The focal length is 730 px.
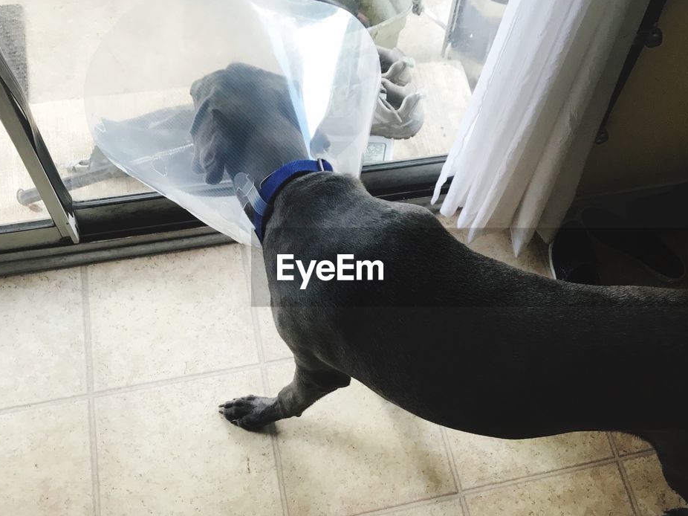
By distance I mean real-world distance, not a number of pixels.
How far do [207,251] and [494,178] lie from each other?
694mm

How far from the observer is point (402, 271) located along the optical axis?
0.94 m

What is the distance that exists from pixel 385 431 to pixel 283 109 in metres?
0.73

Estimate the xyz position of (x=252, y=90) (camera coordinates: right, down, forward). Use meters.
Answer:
(-0.13, -0.25, 1.10)

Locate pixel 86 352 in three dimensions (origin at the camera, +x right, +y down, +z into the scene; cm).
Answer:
(-55, 20, 161)

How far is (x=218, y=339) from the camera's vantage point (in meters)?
1.62

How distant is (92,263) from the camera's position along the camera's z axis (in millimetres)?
1717

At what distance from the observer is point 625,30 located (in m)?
1.23

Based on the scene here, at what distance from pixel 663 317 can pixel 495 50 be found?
0.59m

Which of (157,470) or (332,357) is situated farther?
(157,470)

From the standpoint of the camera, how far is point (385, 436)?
1.50 meters

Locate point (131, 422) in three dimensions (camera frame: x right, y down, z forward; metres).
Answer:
(-0.43, 0.34, 1.53)

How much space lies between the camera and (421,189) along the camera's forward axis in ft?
6.00

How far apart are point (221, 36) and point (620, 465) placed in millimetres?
1136

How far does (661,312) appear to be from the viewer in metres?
0.93

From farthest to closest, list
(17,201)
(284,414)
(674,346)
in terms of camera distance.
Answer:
(17,201)
(284,414)
(674,346)

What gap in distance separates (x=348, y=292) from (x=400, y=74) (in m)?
0.92

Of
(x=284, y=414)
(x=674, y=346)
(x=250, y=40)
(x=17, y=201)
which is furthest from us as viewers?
(x=17, y=201)

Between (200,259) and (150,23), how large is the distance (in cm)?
66

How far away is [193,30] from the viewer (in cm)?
118

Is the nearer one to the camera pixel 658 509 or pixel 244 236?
pixel 244 236

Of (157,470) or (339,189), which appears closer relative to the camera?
(339,189)

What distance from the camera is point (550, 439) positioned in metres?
1.50
